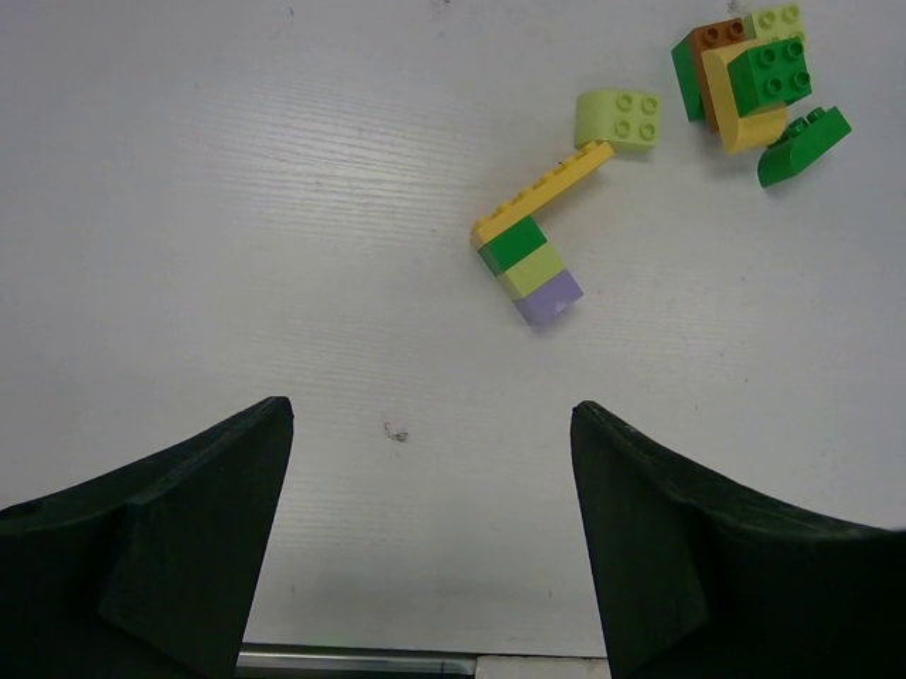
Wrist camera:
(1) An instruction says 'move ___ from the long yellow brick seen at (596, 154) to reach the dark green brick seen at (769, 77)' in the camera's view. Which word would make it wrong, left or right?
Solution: left
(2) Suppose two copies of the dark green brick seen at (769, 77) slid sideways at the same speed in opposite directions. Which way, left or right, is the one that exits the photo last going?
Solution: left
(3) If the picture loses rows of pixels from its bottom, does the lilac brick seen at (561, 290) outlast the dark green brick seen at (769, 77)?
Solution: no
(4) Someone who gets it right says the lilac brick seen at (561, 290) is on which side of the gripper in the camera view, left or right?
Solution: right
